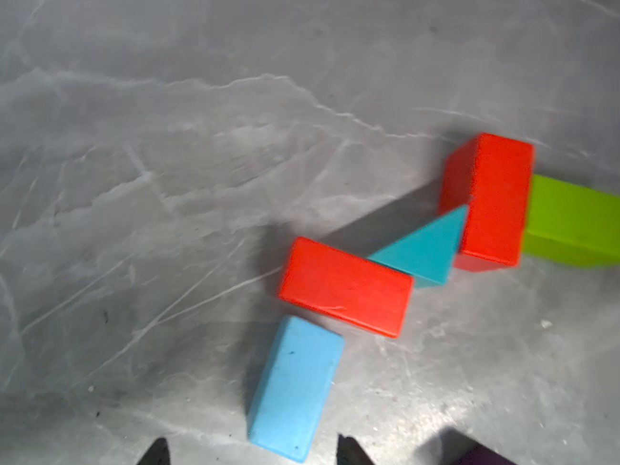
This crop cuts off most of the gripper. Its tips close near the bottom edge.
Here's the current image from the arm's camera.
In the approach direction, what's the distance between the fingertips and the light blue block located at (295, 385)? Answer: About 4.8 cm along the axis.
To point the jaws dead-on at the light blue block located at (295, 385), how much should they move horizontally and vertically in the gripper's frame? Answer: Go 1.4 cm to the right and 2.3 cm down.
